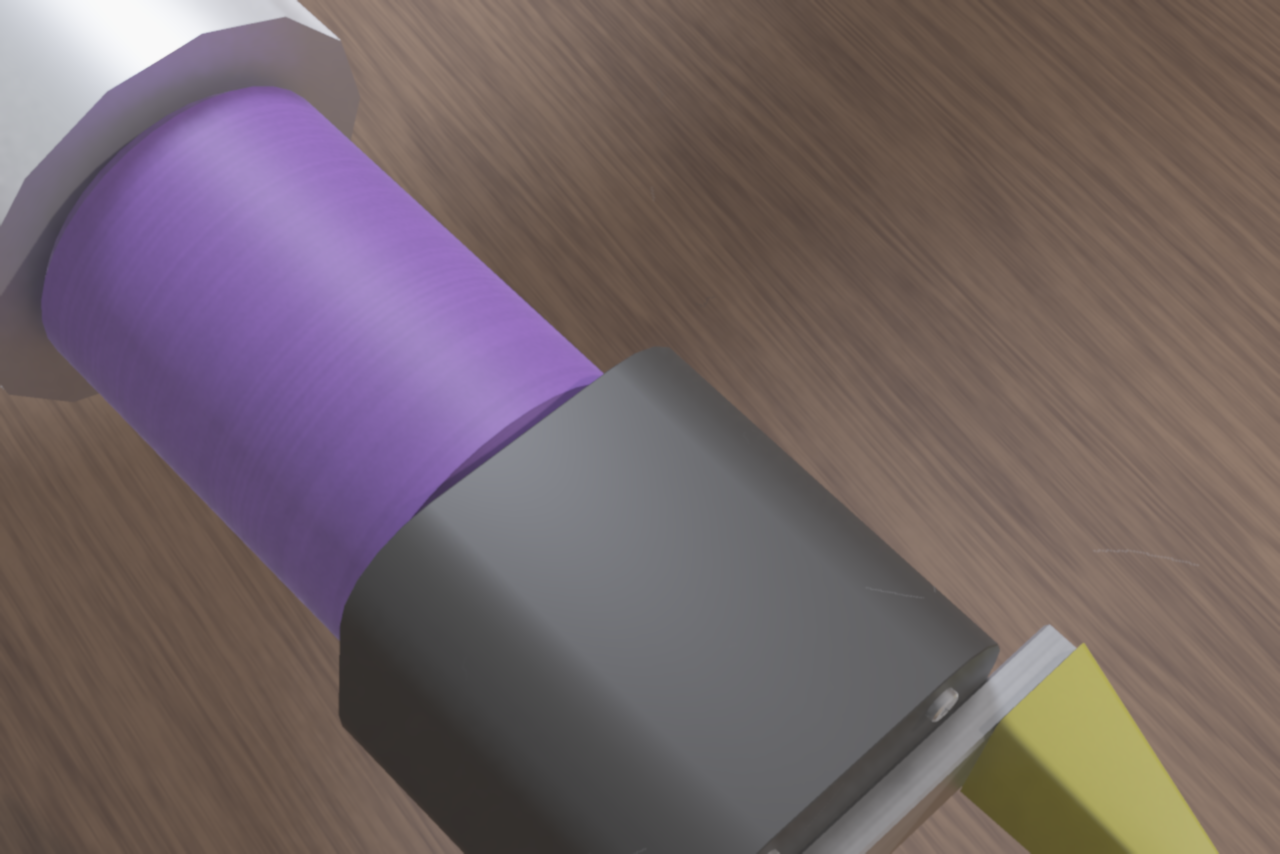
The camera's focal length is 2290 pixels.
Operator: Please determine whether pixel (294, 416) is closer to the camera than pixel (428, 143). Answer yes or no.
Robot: yes
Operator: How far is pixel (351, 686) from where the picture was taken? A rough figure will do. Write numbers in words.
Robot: thirty-two centimetres
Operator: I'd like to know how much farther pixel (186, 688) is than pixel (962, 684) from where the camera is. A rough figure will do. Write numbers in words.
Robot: thirteen centimetres
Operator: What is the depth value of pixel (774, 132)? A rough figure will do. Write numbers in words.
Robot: fifty-two centimetres
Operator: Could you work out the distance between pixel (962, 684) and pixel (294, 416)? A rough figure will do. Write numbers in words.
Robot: ten centimetres
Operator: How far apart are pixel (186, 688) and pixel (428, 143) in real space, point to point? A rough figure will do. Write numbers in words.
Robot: fifteen centimetres
